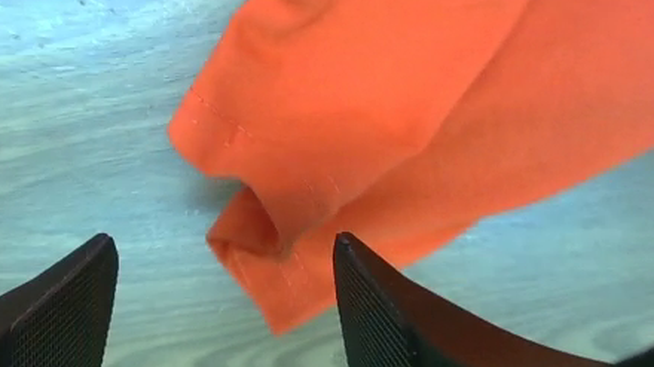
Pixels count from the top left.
Operator: Teleop check — nudging the hand 130 millimetres forward, would it still be short of the orange cloth seen at (489, 30)? Reply YES or NO.
Robot: NO
Operator: Do I correct left or right to get aligned with the orange cloth seen at (489, 30)?
Robot: right
